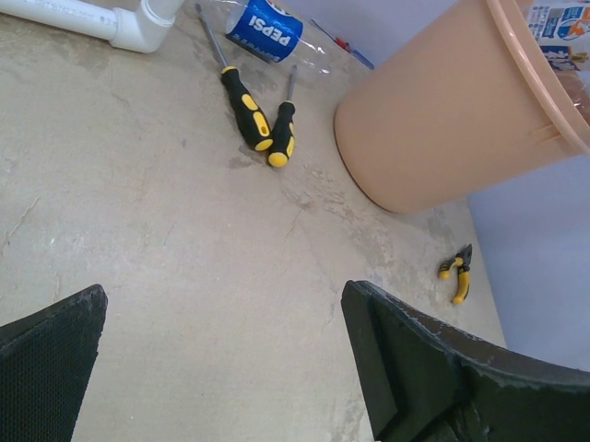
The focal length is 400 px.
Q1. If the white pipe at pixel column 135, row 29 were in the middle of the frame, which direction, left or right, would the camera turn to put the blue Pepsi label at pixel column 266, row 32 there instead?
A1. right

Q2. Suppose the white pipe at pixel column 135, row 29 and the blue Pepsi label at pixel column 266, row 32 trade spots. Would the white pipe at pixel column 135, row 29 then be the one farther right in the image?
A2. yes

